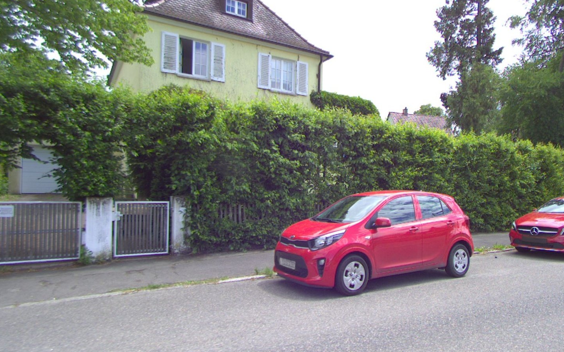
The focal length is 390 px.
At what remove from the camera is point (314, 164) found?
422 inches

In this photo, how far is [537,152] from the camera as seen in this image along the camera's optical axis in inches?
557

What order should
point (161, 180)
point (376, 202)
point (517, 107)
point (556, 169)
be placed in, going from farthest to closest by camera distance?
point (517, 107)
point (556, 169)
point (161, 180)
point (376, 202)

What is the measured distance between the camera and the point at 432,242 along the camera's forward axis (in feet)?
20.8

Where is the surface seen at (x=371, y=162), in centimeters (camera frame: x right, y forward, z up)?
(247, 1050, 36)

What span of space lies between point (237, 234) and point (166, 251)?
1548 millimetres

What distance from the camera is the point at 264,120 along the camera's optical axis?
29.9 ft

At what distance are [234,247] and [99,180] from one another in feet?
9.97

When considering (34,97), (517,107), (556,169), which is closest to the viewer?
(34,97)

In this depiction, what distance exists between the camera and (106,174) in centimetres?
761

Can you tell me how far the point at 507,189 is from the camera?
13.2 m

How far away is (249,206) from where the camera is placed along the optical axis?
9.12 m

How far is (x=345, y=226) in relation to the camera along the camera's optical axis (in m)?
5.59

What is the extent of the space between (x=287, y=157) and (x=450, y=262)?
4.66 metres

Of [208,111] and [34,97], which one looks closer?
[34,97]

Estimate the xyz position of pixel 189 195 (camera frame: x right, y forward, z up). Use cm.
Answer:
(-199, 852, -41)

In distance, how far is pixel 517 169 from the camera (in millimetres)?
13546

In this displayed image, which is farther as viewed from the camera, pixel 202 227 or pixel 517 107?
pixel 517 107

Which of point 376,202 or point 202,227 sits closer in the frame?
point 376,202

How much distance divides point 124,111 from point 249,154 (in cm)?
312

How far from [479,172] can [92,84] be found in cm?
1138

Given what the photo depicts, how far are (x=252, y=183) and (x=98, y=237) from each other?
3.31m

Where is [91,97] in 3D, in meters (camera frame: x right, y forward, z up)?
(-3.50, 7.47, 1.40)
